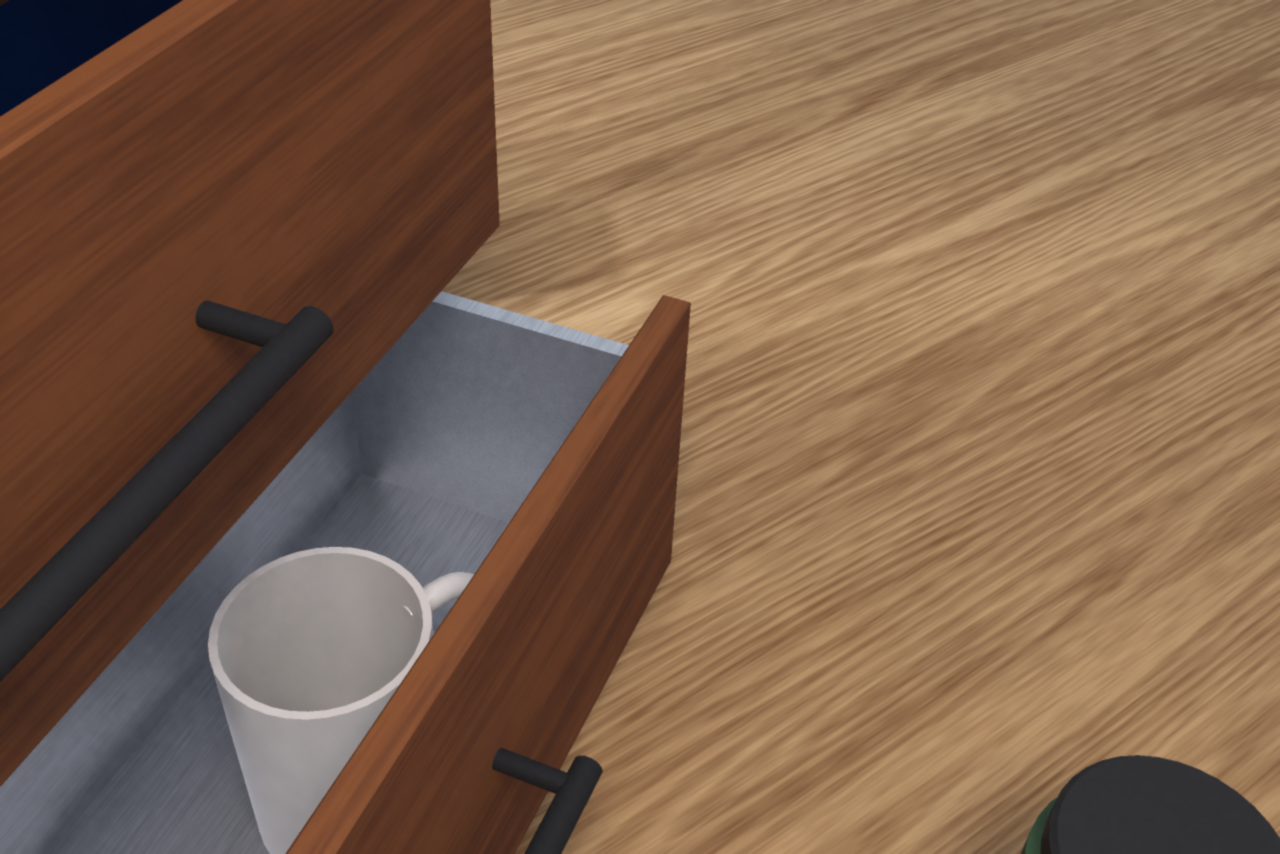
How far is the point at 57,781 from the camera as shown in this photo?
50.4 centimetres

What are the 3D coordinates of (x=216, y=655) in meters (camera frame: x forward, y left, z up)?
(0.452, 0.143, -0.077)

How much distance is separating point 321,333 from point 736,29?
782mm

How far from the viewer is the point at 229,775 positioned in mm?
541

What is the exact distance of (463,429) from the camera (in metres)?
0.620

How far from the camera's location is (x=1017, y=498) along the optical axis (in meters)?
0.690

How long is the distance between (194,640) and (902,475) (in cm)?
35.8

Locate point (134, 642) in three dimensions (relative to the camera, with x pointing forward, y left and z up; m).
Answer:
(0.526, 0.199, -0.085)

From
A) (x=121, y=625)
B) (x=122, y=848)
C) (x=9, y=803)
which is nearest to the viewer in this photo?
(x=121, y=625)

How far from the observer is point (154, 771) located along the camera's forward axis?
0.542 m

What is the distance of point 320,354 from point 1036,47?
2.645ft

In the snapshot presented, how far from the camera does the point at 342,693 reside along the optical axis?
54.4cm

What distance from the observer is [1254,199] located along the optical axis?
2.991ft

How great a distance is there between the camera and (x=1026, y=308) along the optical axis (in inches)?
31.92

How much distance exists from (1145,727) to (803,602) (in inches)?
6.27

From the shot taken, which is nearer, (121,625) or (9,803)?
(121,625)

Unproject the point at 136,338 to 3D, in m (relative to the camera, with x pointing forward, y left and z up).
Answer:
(0.348, 0.131, 0.023)

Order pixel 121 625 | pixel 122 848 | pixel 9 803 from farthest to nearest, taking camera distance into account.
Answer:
1. pixel 122 848
2. pixel 9 803
3. pixel 121 625

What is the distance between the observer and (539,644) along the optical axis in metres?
0.472

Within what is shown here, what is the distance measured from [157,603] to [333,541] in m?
0.245

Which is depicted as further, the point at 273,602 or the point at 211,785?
the point at 211,785

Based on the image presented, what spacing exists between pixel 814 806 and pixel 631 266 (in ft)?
1.261
